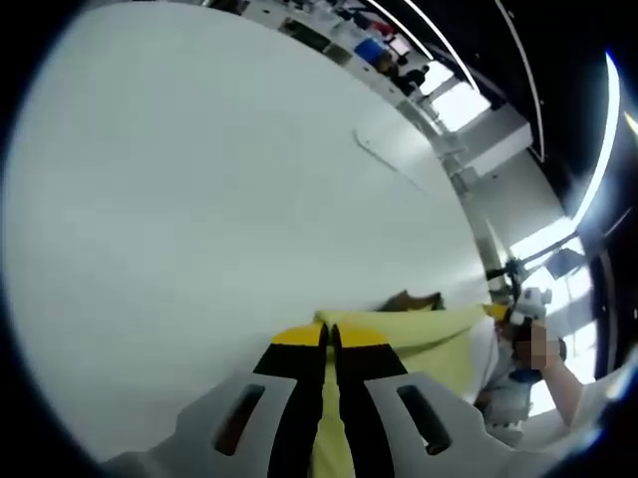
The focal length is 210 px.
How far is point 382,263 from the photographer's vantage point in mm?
259

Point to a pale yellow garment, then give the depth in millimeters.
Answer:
(430, 335), 168 millimeters

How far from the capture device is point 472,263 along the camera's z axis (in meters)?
0.580

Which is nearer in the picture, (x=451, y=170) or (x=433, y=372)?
(x=433, y=372)

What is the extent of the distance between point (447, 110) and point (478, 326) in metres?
7.233

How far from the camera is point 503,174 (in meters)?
3.636

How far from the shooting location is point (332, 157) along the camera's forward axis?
0.960ft

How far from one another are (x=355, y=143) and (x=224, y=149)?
0.256 meters

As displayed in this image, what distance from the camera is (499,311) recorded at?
0.932 ft

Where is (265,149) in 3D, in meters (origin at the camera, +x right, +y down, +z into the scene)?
(-0.069, -0.093, 0.216)

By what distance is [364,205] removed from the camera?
0.289 meters

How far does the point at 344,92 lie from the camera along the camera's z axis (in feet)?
1.645

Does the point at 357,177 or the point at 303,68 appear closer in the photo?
the point at 357,177

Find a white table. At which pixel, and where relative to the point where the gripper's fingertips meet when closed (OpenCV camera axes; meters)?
[220, 200], offset (-0.086, -0.078, 0.035)

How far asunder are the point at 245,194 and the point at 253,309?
9.9 cm

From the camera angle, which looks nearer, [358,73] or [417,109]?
[358,73]

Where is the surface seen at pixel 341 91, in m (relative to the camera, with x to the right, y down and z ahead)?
(0.038, -0.394, 0.488)

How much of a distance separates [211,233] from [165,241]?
1.48 inches

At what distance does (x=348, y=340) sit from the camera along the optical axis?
90 mm
